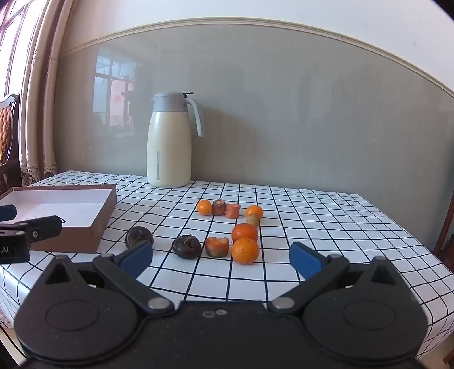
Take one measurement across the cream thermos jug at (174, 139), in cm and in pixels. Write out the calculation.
Real size ≈ 12.6 cm
Endpoints: (147, 138), (191, 140)
Size in the image = √((191 − 147)² + (140 − 138)²) = 44 px
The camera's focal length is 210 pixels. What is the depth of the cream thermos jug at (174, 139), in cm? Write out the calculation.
Depth = focal length × real size / size in the image = 210 × 12.6 / 44 = 60.1 cm
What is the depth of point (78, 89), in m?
0.66
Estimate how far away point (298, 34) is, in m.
0.53
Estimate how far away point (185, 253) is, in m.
0.29
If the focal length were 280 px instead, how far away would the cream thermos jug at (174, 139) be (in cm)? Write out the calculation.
Depth = focal length × real size / size in the image = 280 × 12.6 / 44 = 80.2 cm
